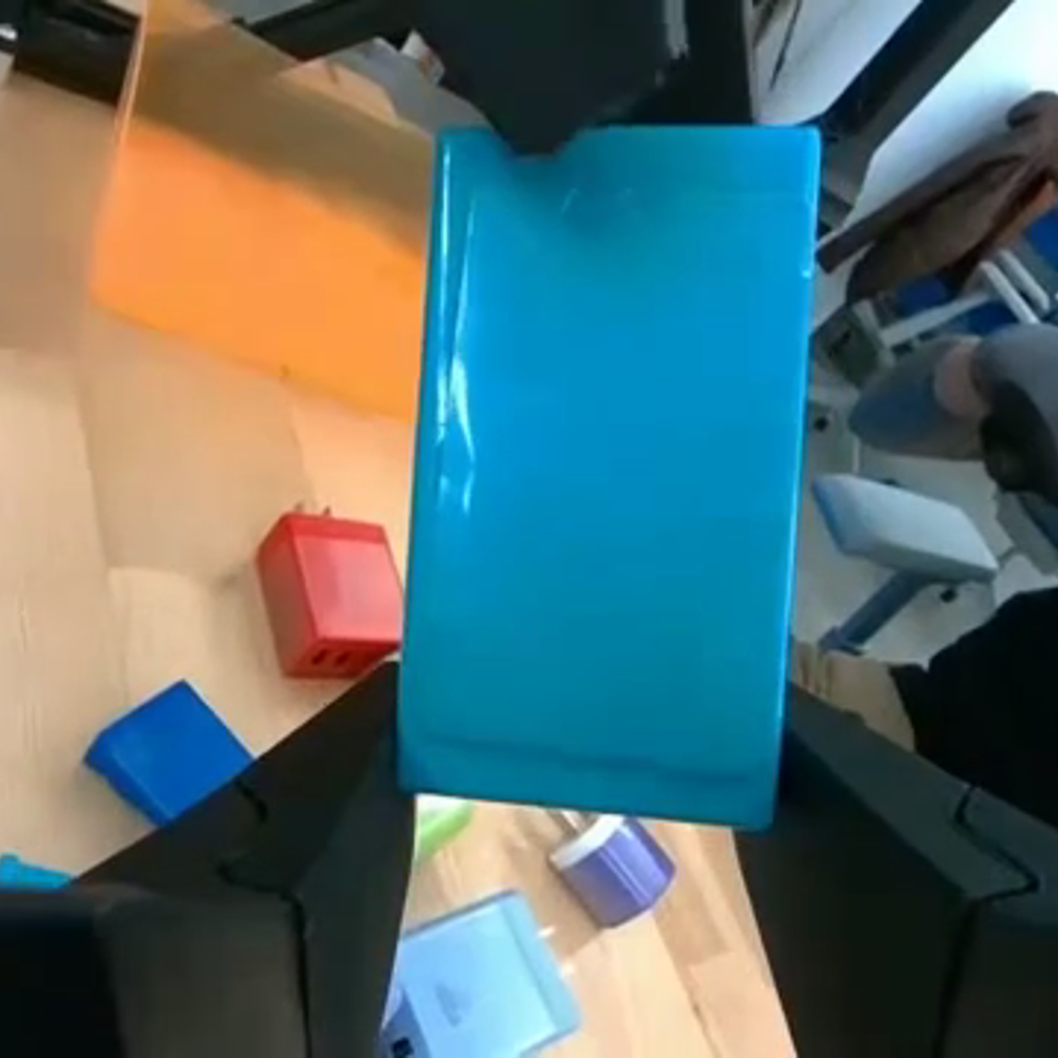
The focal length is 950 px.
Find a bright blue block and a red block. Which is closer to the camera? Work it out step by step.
Bright blue block: pixel (621, 251), depth ~ 8.4 cm
Red block: pixel (327, 559), depth ~ 34.6 cm
Comparison: 8.4 < 34.6
Closer: bright blue block
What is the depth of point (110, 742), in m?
0.27
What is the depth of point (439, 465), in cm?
8.6
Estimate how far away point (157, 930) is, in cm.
4.1
